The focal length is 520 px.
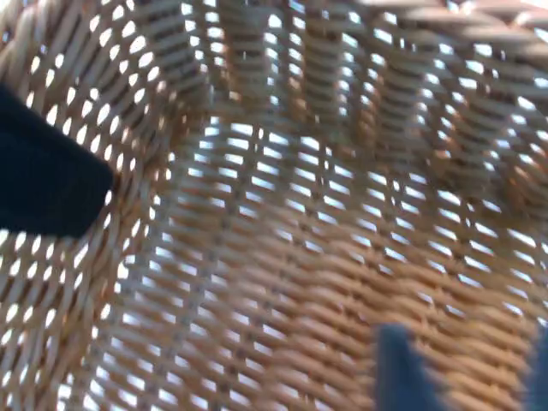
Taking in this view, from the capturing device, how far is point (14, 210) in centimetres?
12.8

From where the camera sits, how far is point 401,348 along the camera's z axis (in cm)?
10.4

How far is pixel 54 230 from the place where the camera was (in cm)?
14.0

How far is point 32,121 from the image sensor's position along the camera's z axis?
12.6 centimetres

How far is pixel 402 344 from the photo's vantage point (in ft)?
0.349
